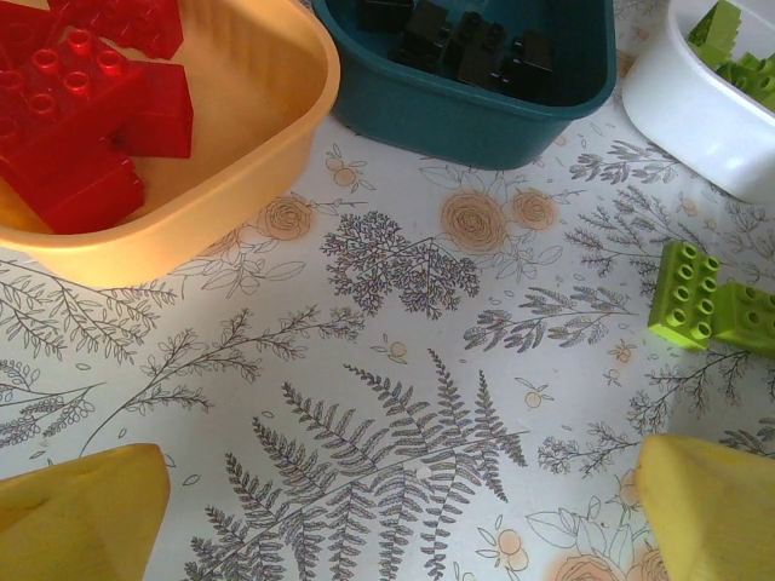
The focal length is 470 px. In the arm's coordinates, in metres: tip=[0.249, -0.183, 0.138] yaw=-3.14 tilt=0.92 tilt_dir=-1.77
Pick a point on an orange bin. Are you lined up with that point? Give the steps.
Orange bin: pixel (259, 59)
Going straight down, the gripper lands at: (329, 491)
Error right in the picture: about -0.053 m
Error up in the picture: about 0.214 m
Picture right, in the arm's axes = (cos(yaw), sin(yaw)) = (cos(-3.14), sin(-3.14)) = (-1.000, -0.002)
Picture up, in the arm's axes = (-sin(yaw), cos(yaw)) = (0.002, -1.000)
Move = error right * picture right + error up * picture up = -0.053 * (-1.000, -0.002) + 0.214 * (0.002, -1.000) = (0.053, -0.214) m
Target = tip + move = (0.249, -0.183) + (0.053, -0.214) = (0.302, -0.397) m
Distance to move = sqrt(0.053^2 + (-0.214)^2) = 0.220 m
Lined up (within 0.02 m)? 0.220 >= 0.02, so no
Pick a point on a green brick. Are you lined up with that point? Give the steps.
Green brick: pixel (682, 309)
Going straight down, the gripper lands at: (329, 491)
Error right in the picture: about 0.196 m
Error up in the picture: about 0.096 m
Picture right, in the arm's axes = (cos(yaw), sin(yaw)) = (cos(-3.14), sin(-3.14)) = (-1.000, -0.002)
Picture up, in the arm's axes = (-sin(yaw), cos(yaw)) = (0.002, -1.000)
Move = error right * picture right + error up * picture up = 0.196 * (-1.000, -0.002) + 0.096 * (0.002, -1.000) = (-0.196, -0.096) m
Target = tip + move = (0.249, -0.183) + (-0.196, -0.096) = (0.053, -0.279) m
Distance to move = sqrt((-0.196)^2 + (-0.096)^2) = 0.218 m
Lined up (within 0.02 m)? 0.218 >= 0.02, so no
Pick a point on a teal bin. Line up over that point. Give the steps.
Teal bin: pixel (400, 105)
Going straight down, the gripper lands at: (329, 491)
Error right in the picture: about 0.021 m
Error up in the picture: about 0.178 m
Picture right, in the arm's axes = (cos(yaw), sin(yaw)) = (cos(-3.14), sin(-3.14)) = (-1.000, -0.002)
Picture up, in the arm's axes = (-sin(yaw), cos(yaw)) = (0.002, -1.000)
Move = error right * picture right + error up * picture up = 0.021 * (-1.000, -0.002) + 0.178 * (0.002, -1.000) = (-0.021, -0.178) m
Target = tip + move = (0.249, -0.183) + (-0.021, -0.178) = (0.228, -0.361) m
Distance to move = sqrt((-0.021)^2 + (-0.178)^2) = 0.179 m
Lined up to begin with (within 0.02 m)? 0.179 >= 0.02, so no
